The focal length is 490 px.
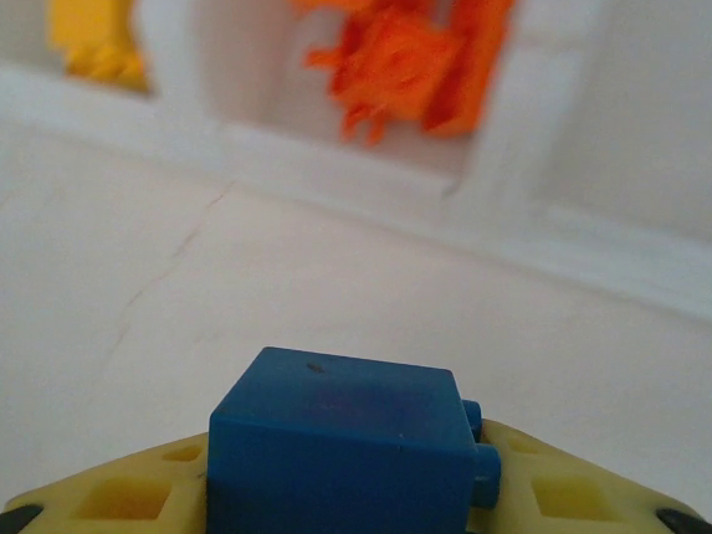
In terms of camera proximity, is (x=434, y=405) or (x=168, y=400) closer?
(x=434, y=405)

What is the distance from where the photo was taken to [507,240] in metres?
0.17

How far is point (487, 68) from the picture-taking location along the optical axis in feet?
0.60

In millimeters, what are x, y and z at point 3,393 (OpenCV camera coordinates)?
(-198, 71, 263)

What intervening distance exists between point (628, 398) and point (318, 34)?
0.21 m

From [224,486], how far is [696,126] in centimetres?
21.5

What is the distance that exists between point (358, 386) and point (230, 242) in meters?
0.17

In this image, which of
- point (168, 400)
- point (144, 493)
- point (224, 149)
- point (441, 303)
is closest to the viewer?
point (144, 493)

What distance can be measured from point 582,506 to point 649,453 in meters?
0.16

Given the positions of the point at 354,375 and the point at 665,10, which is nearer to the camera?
the point at 354,375

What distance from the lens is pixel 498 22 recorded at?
7.21 inches

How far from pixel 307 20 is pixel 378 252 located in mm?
113

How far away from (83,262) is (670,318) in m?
0.28

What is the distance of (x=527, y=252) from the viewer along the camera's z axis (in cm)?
17.5

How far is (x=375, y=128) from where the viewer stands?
0.20 metres

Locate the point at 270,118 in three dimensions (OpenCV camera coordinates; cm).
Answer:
(-4.0, -7.0, 22.9)

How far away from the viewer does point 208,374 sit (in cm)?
23.6

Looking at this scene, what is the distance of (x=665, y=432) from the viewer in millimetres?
194

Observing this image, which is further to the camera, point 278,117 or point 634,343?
point 278,117

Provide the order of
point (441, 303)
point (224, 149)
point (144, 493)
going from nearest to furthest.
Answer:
point (144, 493)
point (224, 149)
point (441, 303)

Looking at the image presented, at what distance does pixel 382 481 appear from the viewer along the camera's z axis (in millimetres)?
66

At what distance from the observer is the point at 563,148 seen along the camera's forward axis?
204 millimetres

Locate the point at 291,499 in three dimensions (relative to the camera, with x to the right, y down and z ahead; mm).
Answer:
(-9, 33, 67)
